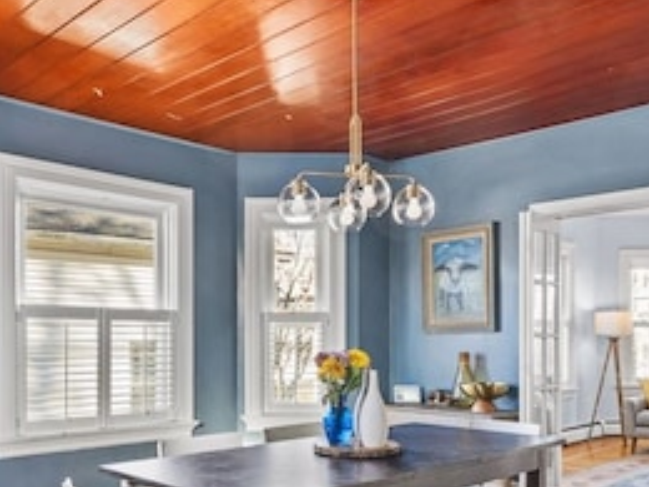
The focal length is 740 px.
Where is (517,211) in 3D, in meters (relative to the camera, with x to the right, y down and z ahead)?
(1.31, -0.19, 5.08)

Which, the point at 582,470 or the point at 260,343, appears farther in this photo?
the point at 582,470

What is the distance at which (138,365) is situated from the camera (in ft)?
15.3

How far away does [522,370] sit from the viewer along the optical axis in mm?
4807

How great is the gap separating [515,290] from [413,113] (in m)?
1.42

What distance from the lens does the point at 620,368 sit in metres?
8.11

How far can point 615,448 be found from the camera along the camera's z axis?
743cm

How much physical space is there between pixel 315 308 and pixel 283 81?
1903 mm

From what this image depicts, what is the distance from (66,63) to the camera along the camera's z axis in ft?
12.2

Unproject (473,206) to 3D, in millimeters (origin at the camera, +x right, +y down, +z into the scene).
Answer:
(1057, -240, 5348)

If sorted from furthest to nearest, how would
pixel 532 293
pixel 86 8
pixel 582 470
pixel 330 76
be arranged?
pixel 582 470, pixel 532 293, pixel 330 76, pixel 86 8

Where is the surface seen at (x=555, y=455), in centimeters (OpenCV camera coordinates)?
(146, 135, 453)

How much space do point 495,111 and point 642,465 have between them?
3765mm

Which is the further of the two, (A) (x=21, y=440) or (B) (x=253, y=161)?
(B) (x=253, y=161)

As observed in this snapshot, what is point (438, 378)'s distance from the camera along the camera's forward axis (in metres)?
5.40

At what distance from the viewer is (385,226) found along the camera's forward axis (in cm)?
569

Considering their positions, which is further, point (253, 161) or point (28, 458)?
point (253, 161)

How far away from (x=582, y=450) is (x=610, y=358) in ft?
4.24

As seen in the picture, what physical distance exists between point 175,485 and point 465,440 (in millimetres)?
1389

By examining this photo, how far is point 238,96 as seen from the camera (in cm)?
422

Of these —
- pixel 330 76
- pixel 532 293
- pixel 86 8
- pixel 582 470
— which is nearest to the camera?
pixel 86 8

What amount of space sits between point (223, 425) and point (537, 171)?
274cm

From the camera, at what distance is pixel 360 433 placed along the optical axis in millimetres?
2742
